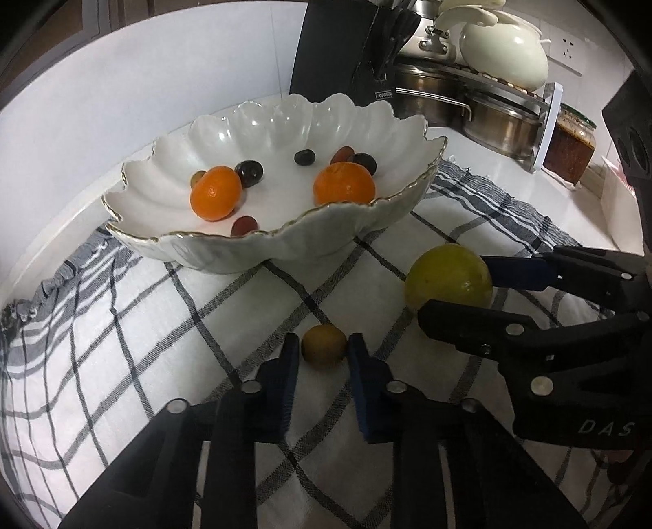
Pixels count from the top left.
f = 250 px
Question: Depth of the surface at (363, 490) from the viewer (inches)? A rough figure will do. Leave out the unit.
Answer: 3

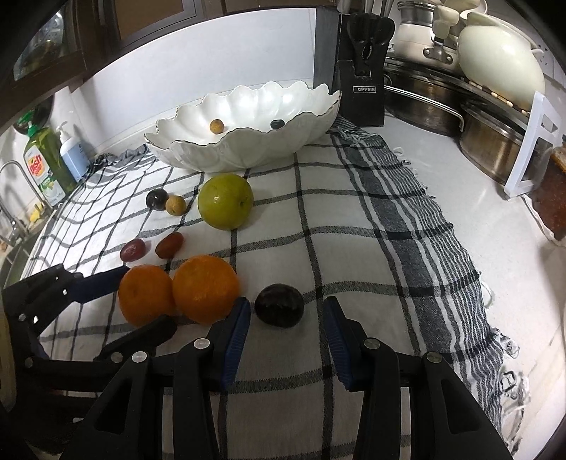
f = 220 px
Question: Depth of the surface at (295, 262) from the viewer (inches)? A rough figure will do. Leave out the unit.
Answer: 6

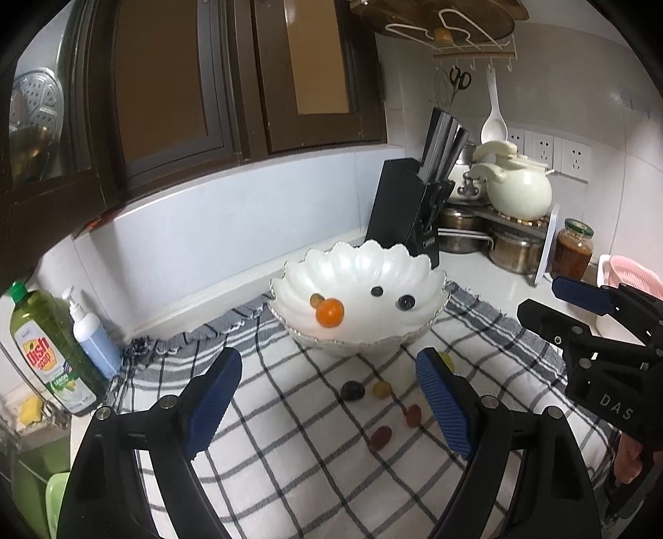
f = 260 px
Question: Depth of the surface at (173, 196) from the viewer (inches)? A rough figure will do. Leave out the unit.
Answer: 14

